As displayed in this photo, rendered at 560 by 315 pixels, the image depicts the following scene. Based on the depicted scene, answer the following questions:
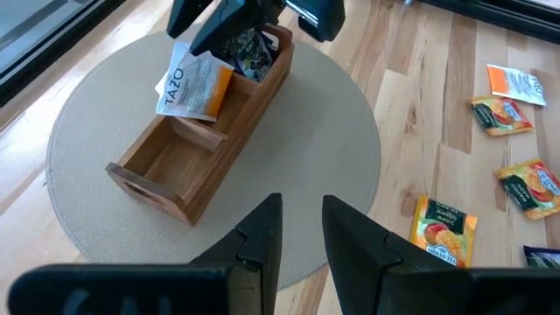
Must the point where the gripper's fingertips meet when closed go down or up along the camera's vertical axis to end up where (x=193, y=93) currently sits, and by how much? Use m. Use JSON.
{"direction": "up", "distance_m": 0.087}

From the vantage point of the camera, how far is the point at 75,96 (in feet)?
1.124

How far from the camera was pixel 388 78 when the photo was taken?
1.344 feet

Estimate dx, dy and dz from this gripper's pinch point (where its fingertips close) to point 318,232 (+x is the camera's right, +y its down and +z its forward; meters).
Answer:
(0.027, 0.055, 0.181)

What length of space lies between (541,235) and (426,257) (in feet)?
1.197

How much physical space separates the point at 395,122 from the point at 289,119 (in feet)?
0.466

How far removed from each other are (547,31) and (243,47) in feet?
1.791

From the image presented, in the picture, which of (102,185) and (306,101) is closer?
(102,185)

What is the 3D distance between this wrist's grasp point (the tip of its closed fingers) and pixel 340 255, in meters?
0.027

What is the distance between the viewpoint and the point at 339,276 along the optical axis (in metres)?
0.086

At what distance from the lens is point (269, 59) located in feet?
1.144

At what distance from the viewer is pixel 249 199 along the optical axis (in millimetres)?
300

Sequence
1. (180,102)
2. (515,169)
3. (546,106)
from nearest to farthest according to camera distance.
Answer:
(180,102), (515,169), (546,106)

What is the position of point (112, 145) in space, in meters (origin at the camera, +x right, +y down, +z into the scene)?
(-0.190, -0.016, 0.315)

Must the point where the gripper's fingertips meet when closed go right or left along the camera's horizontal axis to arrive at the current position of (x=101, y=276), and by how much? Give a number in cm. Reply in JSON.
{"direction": "left", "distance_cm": 3.2}

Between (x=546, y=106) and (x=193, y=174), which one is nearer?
(x=193, y=174)

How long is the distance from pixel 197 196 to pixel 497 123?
40.2 centimetres

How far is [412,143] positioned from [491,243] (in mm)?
139

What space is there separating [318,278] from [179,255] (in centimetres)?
13.4

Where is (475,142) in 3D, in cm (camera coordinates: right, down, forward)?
(25.4, -2.4, 36.9)

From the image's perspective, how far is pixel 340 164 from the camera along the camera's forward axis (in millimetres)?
332

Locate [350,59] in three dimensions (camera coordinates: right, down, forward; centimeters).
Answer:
(10.1, -14.9, 42.0)

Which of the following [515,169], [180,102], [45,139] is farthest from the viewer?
[515,169]

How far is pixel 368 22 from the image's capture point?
1.541 feet

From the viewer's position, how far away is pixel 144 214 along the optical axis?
11.11 inches

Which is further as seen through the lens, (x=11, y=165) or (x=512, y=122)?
(x=512, y=122)

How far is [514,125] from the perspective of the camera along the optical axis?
386 mm
